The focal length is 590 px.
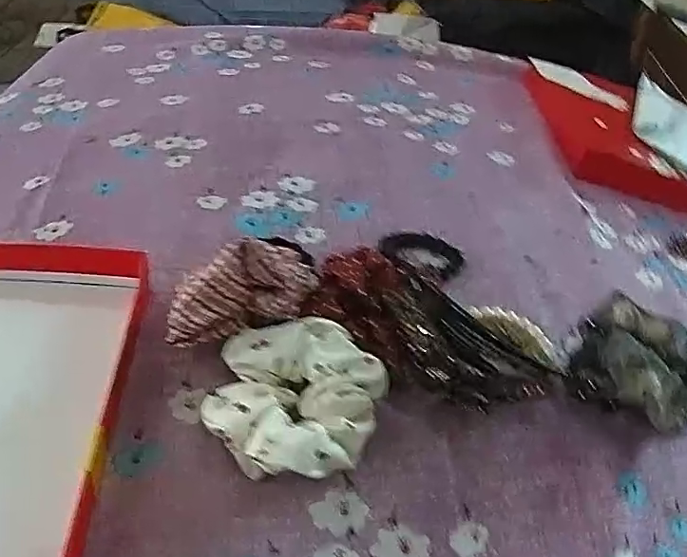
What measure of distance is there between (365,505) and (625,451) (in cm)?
16.9

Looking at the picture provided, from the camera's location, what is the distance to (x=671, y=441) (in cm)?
32.4

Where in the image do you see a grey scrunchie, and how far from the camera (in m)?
(639, 358), 0.291 m

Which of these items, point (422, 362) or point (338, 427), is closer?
point (338, 427)

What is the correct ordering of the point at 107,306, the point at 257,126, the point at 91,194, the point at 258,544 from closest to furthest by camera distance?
1. the point at 258,544
2. the point at 107,306
3. the point at 91,194
4. the point at 257,126

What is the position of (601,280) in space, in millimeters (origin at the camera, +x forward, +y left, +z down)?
(427, -202, -8)

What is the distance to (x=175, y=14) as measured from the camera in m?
1.546

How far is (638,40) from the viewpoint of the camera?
4.261 ft

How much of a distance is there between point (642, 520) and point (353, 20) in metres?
1.321

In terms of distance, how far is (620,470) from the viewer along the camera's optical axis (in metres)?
0.302

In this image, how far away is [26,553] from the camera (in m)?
0.212

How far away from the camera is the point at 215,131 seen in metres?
0.511

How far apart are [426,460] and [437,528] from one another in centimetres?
3.8

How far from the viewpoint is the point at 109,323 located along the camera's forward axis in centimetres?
32.0

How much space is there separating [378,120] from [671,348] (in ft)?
1.134

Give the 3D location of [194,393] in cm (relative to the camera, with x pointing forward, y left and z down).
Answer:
(29.9, 7.9, 6.0)

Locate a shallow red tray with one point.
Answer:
(83,443)

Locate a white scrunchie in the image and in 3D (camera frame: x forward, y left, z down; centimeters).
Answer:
(301, 396), at (28.3, 2.0, 5.8)

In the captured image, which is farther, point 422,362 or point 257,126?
point 257,126

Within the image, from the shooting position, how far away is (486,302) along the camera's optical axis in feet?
1.264
